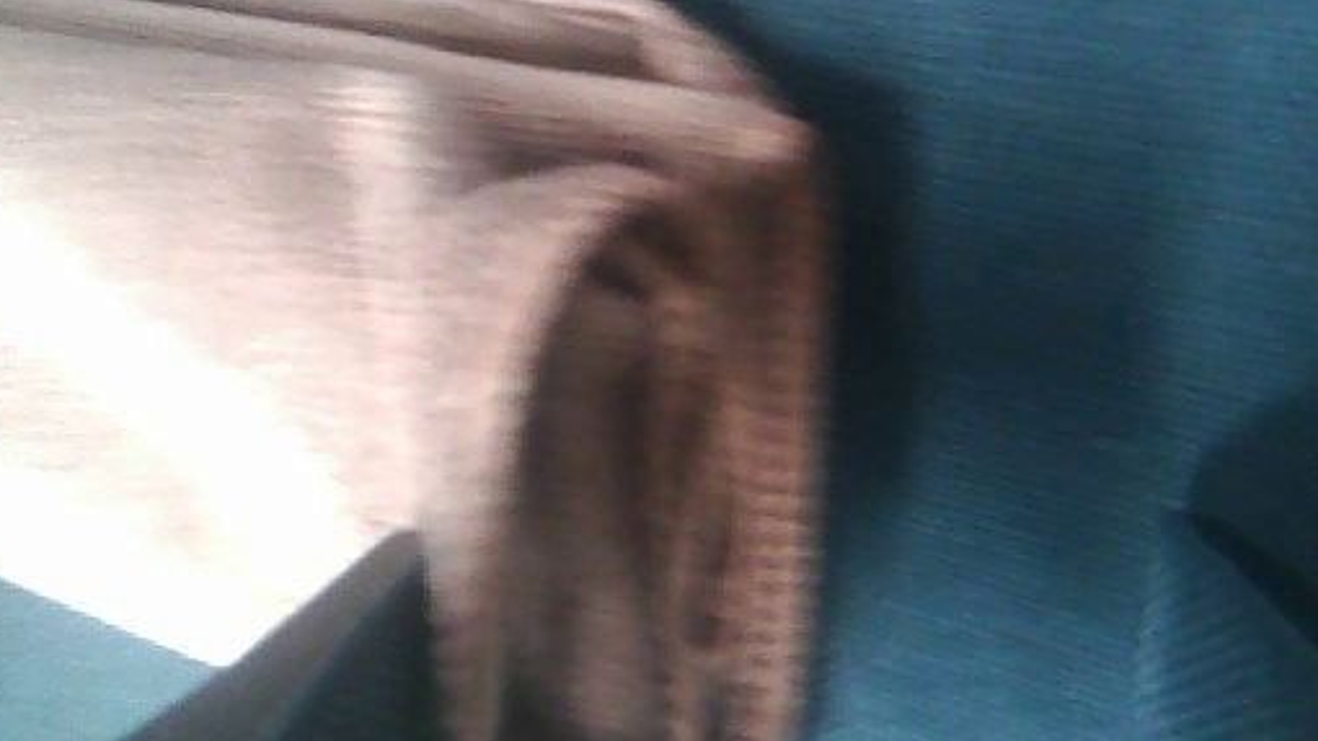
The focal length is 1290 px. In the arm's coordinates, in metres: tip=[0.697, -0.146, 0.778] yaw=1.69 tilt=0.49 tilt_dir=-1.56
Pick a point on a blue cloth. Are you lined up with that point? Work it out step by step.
Blue cloth: at (1192, 32)
Spot straight below the gripper: (897, 501)
Gap right in the image ~ 0.024 m
Gap up in the image ~ 0.052 m
Image right, in the arm's axes = (cos(yaw), sin(yaw)) = (cos(1.69), sin(1.69)) = (-0.119, 0.993)
Image up, in the arm's axes = (-sin(yaw), cos(yaw)) = (-0.993, -0.119)
Move = gap right * image right + gap up * image up = 0.024 * (-0.119, 0.993) + 0.052 * (-0.993, -0.119) = (-0.054, 0.018) m
Goal = tip + move = (0.697, -0.146) + (-0.054, 0.018) = (0.643, -0.128) m
Distance to move = sqrt((-0.054)**2 + 0.018**2) = 0.057 m
Lined up (within 0.02 m)? 0.057 >= 0.02, so no
